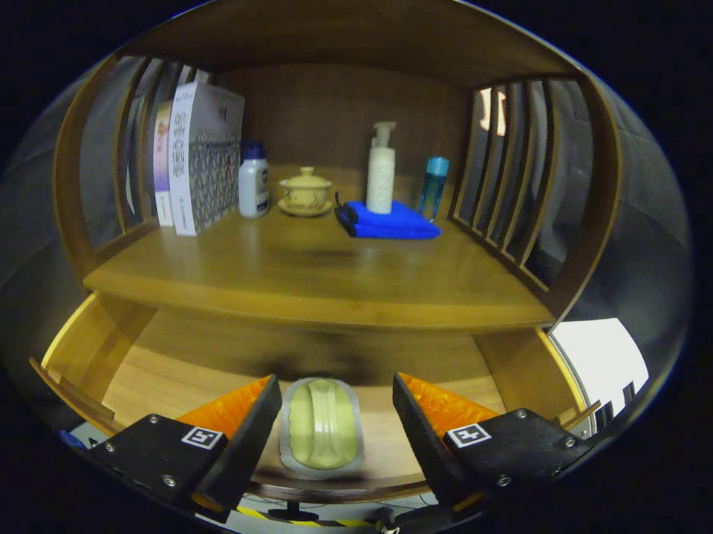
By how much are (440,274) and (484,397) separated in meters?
0.183

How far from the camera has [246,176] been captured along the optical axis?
298 millimetres

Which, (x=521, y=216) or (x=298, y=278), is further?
(x=521, y=216)

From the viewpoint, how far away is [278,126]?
1.217 ft

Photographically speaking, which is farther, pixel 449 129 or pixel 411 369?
pixel 449 129

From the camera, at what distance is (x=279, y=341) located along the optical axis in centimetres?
27.2

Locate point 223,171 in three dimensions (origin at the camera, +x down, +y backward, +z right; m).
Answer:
(-0.174, -0.310, -0.201)

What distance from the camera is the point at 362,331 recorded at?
173 mm

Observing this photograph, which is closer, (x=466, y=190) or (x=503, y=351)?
(x=503, y=351)

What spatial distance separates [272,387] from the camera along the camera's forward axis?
0.119m

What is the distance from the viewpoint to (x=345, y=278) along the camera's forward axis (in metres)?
0.225

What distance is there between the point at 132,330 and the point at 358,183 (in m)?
0.481

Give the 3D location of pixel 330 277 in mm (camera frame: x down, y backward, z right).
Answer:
(11, -223, -24)

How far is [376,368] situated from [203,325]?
23.3cm

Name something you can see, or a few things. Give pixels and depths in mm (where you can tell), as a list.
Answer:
- pale green packet (321,426)
- countertop (313,274): 223 mm
- blue cloth (391,221): 338 mm
- drawer (149,371): 183 mm

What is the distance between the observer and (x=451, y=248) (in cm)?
33.5

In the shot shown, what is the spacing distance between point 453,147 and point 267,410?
1.784ft

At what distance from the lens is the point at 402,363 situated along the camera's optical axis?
263 millimetres
